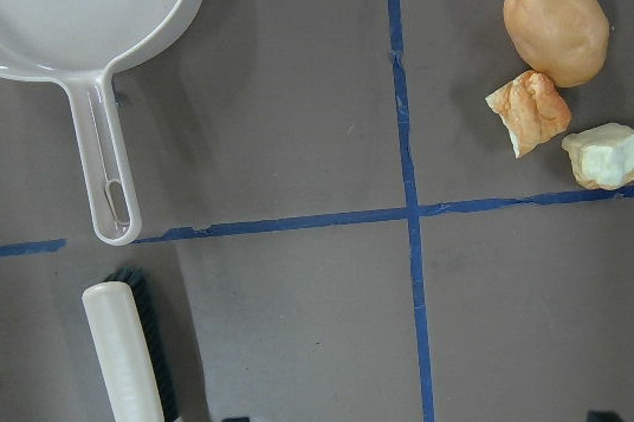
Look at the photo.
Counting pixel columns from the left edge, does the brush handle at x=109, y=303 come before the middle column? yes
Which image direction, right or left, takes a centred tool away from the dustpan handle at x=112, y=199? right
